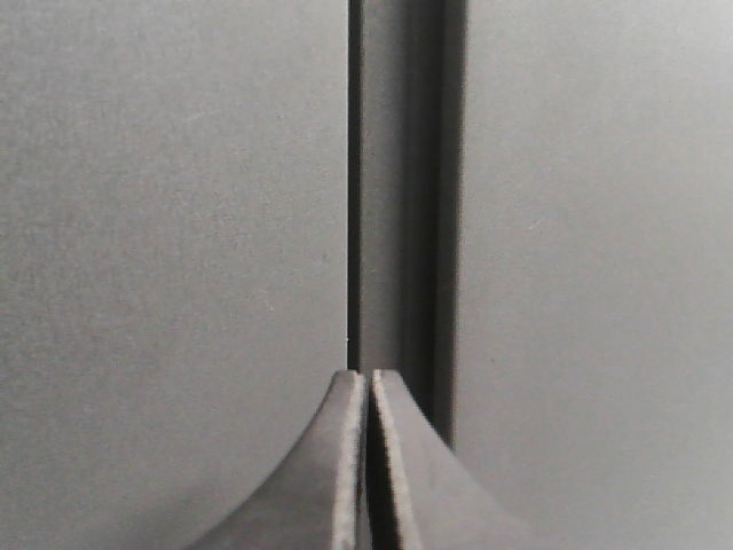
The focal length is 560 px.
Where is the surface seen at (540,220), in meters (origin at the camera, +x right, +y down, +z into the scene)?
(0.069, -0.013, 0.227)

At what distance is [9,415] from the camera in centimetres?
14.1

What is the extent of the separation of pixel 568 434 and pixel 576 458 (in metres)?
0.02

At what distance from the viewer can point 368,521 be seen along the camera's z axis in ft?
0.34

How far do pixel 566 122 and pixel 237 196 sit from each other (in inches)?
5.32

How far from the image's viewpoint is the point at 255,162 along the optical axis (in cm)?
16.8

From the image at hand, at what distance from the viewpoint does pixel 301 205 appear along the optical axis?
0.18m

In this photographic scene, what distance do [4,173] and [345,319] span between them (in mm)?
107

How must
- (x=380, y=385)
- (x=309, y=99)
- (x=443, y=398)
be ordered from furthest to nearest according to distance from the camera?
1. (x=443, y=398)
2. (x=309, y=99)
3. (x=380, y=385)

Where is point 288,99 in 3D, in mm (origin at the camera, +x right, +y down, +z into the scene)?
(-24, -46, 171)

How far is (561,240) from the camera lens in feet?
0.77

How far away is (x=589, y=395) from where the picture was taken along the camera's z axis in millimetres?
264

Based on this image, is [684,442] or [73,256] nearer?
[73,256]

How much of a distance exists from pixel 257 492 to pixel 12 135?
0.11m

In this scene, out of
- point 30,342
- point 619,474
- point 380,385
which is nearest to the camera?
point 380,385

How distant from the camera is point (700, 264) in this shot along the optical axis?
290 millimetres

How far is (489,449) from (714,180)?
0.573 feet

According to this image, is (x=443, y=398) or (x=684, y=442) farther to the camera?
(x=684, y=442)

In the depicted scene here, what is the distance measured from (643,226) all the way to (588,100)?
7.0cm

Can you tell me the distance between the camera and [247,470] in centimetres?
18.1

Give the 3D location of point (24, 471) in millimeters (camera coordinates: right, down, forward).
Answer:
(-88, 56, 146)

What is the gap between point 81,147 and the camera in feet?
0.47

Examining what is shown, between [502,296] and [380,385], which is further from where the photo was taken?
[502,296]
